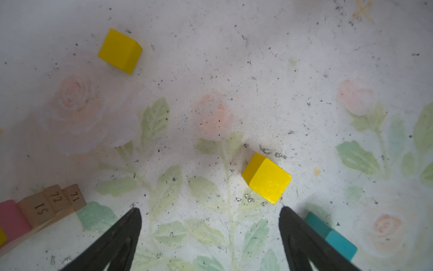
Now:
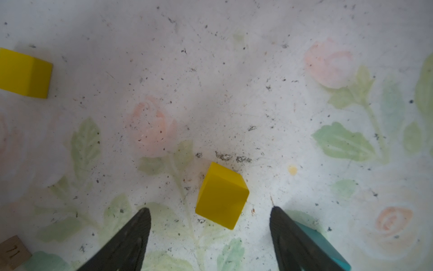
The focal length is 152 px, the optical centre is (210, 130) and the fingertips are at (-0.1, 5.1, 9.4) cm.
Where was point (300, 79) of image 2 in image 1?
[333, 102]
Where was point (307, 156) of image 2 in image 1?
[329, 163]
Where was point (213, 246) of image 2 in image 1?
[244, 222]
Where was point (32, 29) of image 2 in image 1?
[131, 18]
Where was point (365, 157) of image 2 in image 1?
[372, 171]
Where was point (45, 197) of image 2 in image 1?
[110, 156]
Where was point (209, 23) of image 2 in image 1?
[272, 46]
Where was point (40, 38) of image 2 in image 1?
[136, 26]
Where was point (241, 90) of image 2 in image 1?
[287, 101]
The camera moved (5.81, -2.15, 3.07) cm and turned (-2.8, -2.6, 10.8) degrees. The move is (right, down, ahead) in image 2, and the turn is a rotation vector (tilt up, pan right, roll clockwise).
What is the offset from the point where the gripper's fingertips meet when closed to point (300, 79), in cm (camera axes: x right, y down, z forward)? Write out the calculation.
Same point in image 1: (333, 102)
Lens distortion: small
Without the rotation = (333, 102) rotated by (2.8, 2.6, -10.8) degrees = (338, 68)
Shift in x = 338 − 300 = 38 px
Pixels from centre = 338 − 210 = 128 px
Depth = (focal length × move right − pixels from centre × move ahead) ÷ shift = (152 × 5.81 − 128 × 3.07) ÷ 38 = (883.12 − 392.96) ÷ 38 = 490.16 ÷ 38 = 12.9 cm
Right of the camera ≈ 7.6 cm
Down from the camera ≈ -4.1 cm
Offset = (right, down, depth) − fingertips = (7.6, -4.1, 12.9) − (-0.1, 5.1, 9.4) = (7.7, -9.2, 3.5) cm
Between the fingers? no
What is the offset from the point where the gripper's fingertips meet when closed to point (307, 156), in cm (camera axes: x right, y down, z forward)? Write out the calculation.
Same point in image 1: (329, 163)
Lens distortion: small
Without the rotation = (329, 163) rotated by (2.8, 2.6, -10.8) degrees = (343, 132)
Shift in x = 343 − 307 = 36 px
Pixels from centre = 343 − 210 = 133 px
Depth = (focal length × move right − pixels from centre × move ahead) ÷ shift = (152 × 5.81 − 133 × 3.07) ÷ 36 = (883.12 − 408.31) ÷ 36 = 474.81 ÷ 36 = 13.2 cm
Right of the camera ≈ 8.4 cm
Down from the camera ≈ 2.1 cm
Offset = (right, down, depth) − fingertips = (8.4, 2.1, 13.2) − (-0.1, 5.1, 9.4) = (8.5, -3.0, 3.8) cm
Between the fingers? no
